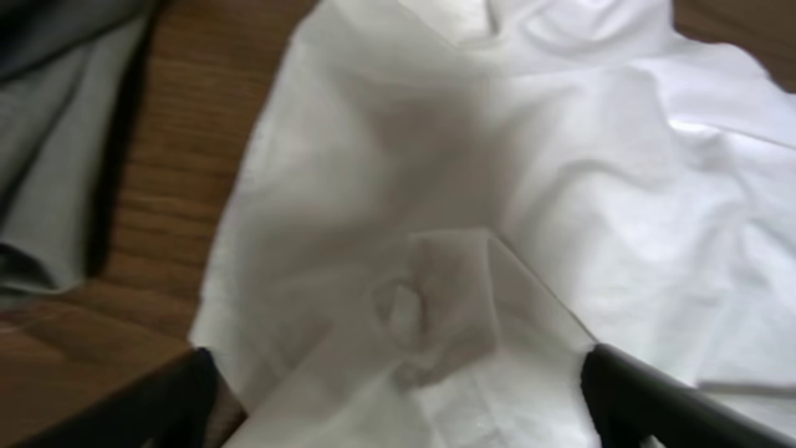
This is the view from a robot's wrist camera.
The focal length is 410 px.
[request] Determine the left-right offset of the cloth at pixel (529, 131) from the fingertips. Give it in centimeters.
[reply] right 6.8 centimeters
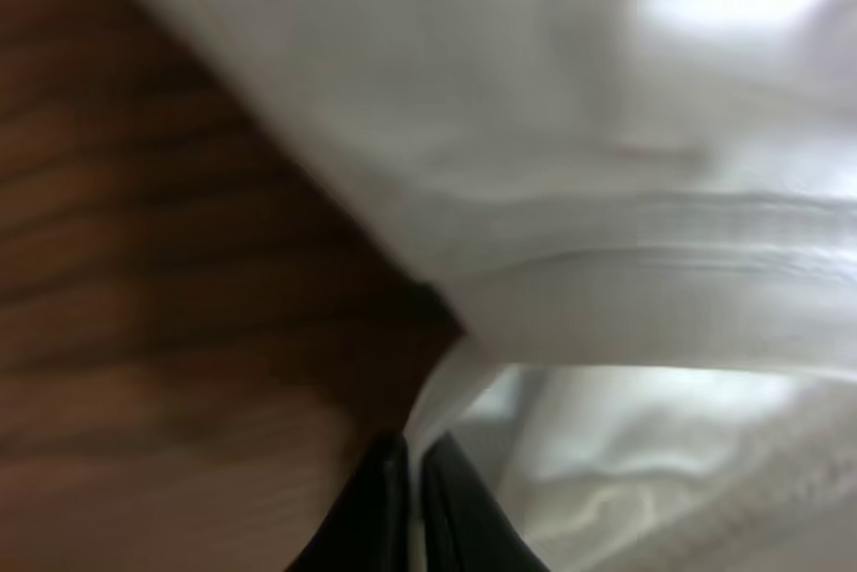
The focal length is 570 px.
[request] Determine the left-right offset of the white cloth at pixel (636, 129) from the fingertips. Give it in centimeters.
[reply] right 4.1 centimeters
